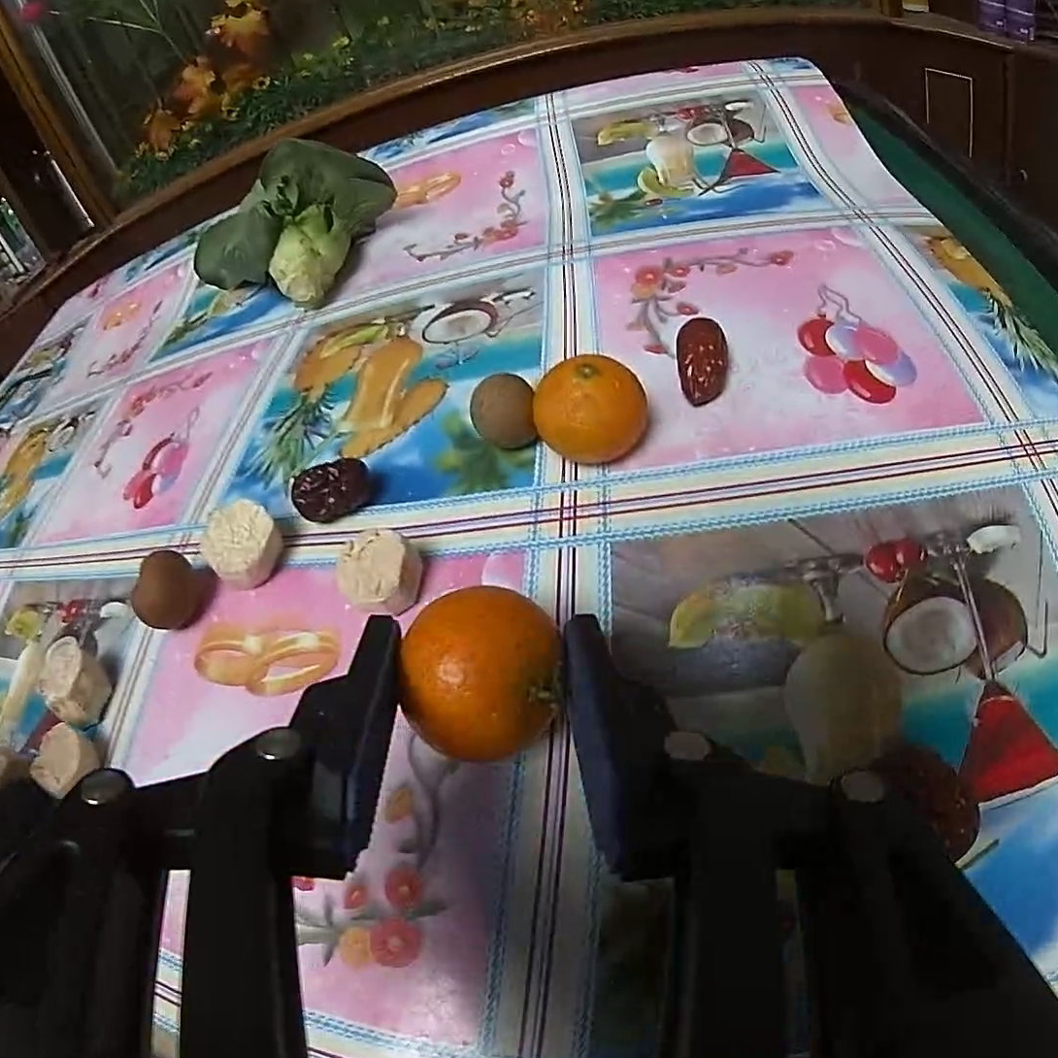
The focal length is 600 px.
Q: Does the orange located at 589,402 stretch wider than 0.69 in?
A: Yep.
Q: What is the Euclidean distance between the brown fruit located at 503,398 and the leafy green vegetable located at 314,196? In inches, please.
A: 8.1
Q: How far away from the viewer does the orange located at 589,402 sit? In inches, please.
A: 6.1
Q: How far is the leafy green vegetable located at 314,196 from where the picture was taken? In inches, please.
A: 11.6
